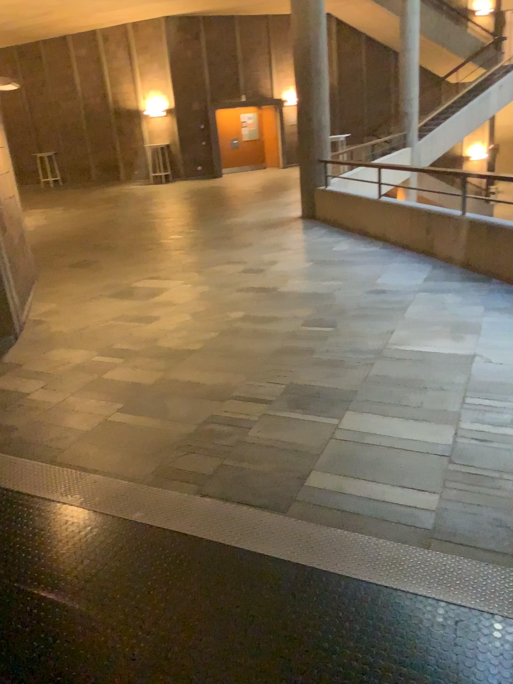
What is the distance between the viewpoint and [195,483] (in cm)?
272

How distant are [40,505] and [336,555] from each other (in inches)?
54.5

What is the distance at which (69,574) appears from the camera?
2.15 metres

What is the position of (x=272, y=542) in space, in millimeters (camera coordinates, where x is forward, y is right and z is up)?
(2279, 69, -836)

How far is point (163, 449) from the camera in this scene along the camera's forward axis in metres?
3.05

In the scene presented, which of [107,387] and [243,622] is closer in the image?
[243,622]

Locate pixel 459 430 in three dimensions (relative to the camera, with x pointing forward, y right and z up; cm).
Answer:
(296, 107, -50)

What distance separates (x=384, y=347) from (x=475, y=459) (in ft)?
4.83

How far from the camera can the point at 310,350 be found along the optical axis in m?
4.17

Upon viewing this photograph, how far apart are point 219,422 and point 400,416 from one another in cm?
103

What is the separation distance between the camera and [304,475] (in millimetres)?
2725

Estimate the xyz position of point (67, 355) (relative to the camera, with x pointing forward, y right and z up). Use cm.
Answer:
(448, -149, -16)

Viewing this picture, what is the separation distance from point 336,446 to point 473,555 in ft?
3.06

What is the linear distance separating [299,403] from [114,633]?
5.87 feet

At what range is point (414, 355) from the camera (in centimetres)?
390

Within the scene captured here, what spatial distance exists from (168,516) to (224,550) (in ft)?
1.18

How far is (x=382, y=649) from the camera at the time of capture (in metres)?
1.76

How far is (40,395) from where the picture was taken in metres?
3.84

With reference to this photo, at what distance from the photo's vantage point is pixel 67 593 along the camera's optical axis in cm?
206
